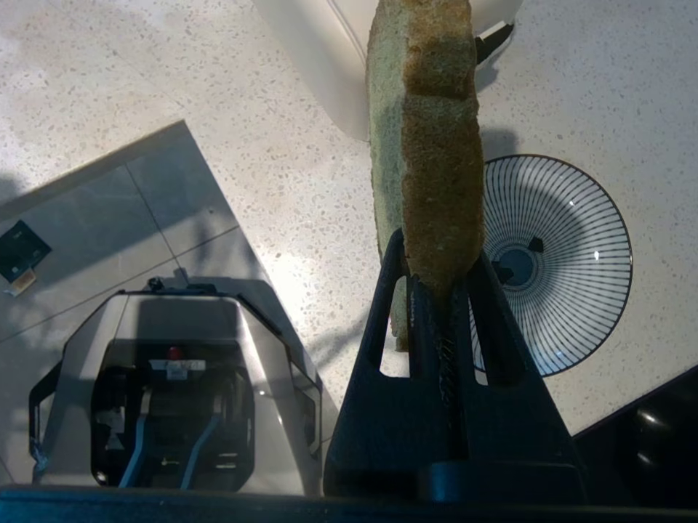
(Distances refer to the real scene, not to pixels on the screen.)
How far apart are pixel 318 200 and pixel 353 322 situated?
103 mm

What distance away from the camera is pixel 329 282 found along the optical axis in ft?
1.263

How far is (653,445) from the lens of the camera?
404 mm

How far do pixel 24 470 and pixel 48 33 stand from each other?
128.6 centimetres

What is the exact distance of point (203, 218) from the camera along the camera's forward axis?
124.8cm

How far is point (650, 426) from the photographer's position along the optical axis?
1.320 feet

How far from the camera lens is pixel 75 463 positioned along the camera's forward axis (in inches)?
38.69

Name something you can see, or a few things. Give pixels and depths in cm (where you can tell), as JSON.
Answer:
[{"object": "striped plate", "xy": [575, 239], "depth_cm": 37.5}, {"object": "bread", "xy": [429, 137]}]

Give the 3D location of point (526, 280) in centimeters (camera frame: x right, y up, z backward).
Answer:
(15.0, -1.6, -38.3)

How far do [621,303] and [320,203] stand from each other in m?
0.256

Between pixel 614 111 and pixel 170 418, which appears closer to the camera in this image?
pixel 614 111

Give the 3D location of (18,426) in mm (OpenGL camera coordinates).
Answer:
(-847, -426, -1267)

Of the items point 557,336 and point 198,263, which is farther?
point 198,263

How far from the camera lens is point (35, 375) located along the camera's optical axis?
4.144ft

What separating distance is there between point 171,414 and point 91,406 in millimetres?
154

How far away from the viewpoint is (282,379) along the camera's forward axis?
1.062 m

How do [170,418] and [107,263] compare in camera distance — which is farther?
[107,263]

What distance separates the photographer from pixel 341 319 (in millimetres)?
384
